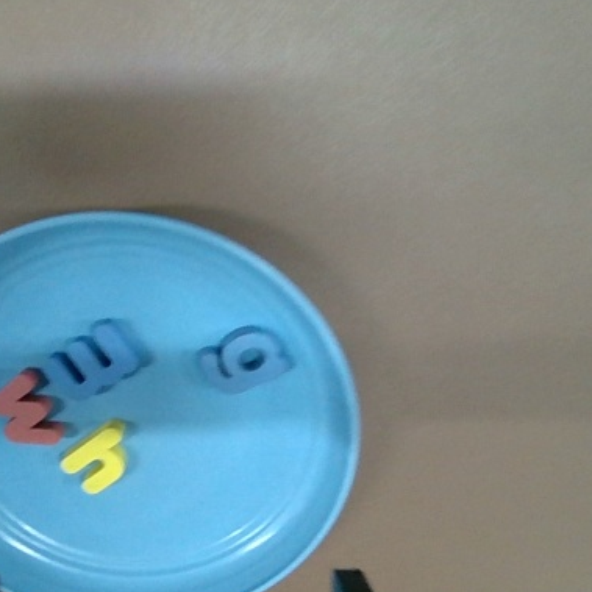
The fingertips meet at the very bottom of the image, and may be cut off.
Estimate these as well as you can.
left or right to line up w/ the light blue plate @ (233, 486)?

I'm going with right.

Estimate how far from the lens the light blue plate is. No need to be exact.

I'd estimate 280 mm.

